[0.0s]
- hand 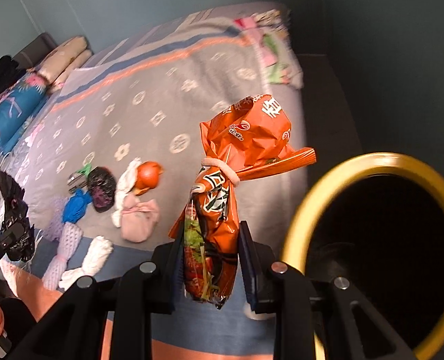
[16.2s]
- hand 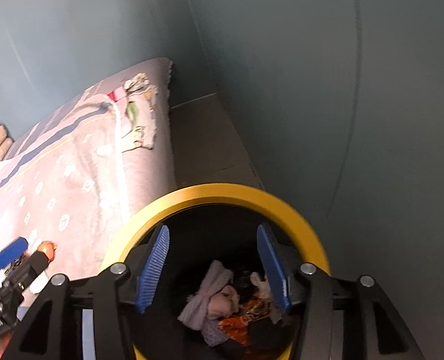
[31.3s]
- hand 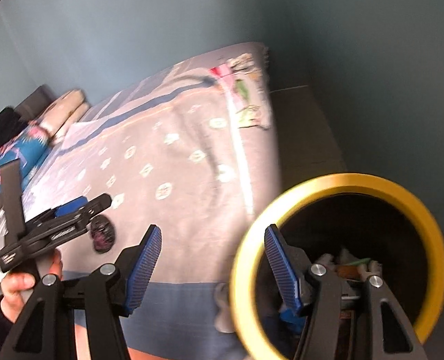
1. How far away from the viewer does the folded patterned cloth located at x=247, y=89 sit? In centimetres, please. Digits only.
66.8
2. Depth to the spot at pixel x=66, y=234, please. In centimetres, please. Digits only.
16.9
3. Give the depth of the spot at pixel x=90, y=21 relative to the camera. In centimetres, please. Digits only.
115.6
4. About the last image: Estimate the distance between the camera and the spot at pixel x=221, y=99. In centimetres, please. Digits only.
61.2
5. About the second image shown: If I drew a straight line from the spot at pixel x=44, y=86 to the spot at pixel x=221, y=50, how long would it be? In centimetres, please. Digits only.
153.2
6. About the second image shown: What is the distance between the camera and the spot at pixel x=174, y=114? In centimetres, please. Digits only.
158.9
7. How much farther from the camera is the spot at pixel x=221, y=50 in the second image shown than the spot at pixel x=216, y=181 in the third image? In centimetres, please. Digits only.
39.5
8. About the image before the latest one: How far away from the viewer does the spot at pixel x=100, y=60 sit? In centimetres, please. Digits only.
121.4
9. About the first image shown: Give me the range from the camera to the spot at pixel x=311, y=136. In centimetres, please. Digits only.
94.1
